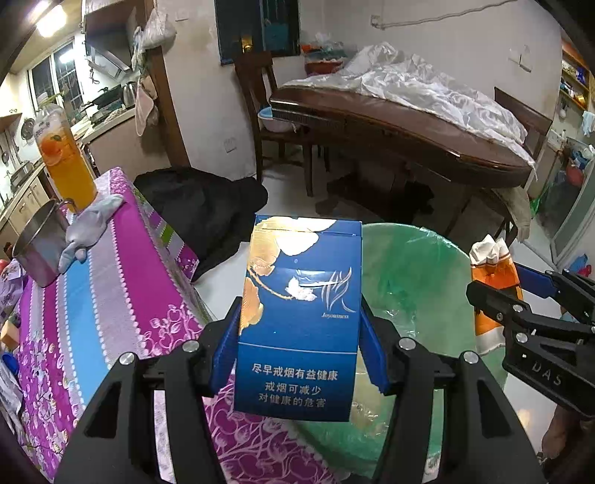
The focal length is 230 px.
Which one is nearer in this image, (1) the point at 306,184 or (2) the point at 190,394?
(2) the point at 190,394

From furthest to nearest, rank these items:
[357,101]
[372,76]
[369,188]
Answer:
[369,188]
[372,76]
[357,101]

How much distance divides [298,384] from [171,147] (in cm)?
153.4

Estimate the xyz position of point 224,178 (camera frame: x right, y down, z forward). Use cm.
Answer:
(-51.2, -45.4, 144.1)

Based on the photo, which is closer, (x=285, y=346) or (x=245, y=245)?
(x=285, y=346)

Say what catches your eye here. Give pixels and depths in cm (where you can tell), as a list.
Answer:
- grey glove [89, 227]
- green bag [409, 268]: 27.5 cm
- steel mug [41, 246]
- cup [491, 268]: 12.1 cm
- purple floral cloth [112, 268]: 22.4 cm
- blue cigarette box [301, 261]: 10.6 cm

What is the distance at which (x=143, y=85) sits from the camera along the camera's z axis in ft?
2.66

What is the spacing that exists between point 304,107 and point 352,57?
1.23 m

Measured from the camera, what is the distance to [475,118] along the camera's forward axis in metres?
0.52

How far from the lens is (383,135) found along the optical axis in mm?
467

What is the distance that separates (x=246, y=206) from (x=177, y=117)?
715 millimetres

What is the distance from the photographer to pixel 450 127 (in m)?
0.48

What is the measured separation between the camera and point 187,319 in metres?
0.19

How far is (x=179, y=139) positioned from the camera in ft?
3.67

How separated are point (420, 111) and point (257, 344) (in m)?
0.76

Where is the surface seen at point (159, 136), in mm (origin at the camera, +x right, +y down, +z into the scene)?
(-945, -739, 1191)

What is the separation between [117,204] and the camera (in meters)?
0.30

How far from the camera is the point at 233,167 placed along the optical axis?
1.54m
